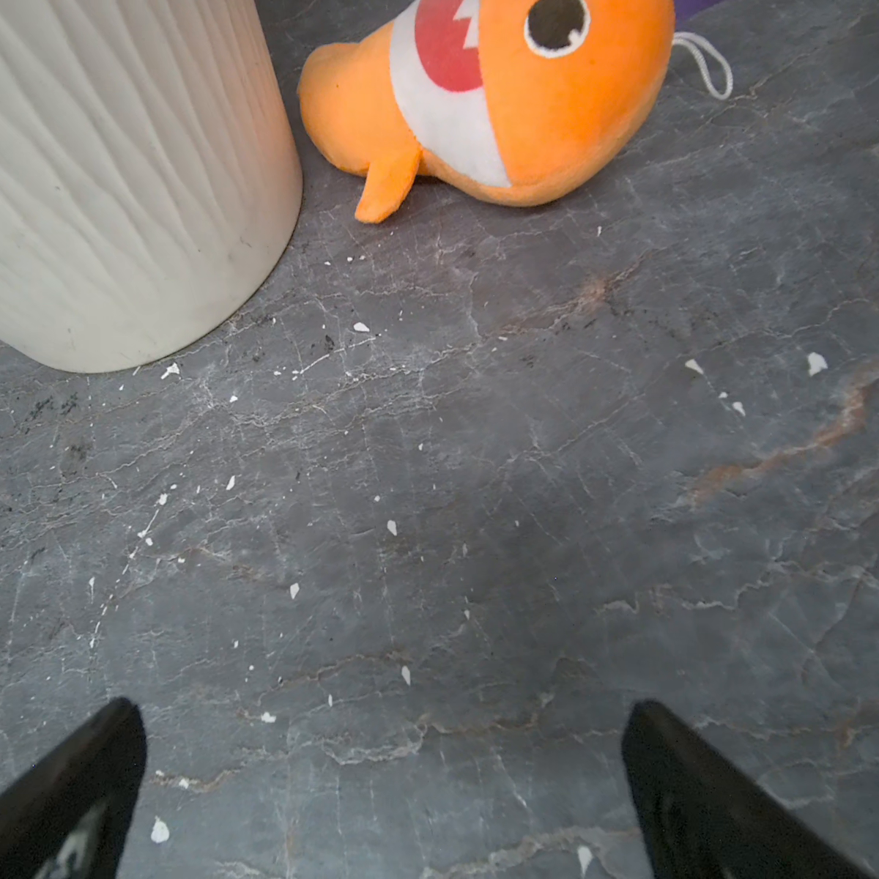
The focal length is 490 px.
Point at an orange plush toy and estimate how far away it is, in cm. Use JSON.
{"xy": [498, 96], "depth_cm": 20.4}
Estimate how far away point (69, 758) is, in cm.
7.6
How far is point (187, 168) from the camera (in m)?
0.215
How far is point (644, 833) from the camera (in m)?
0.088
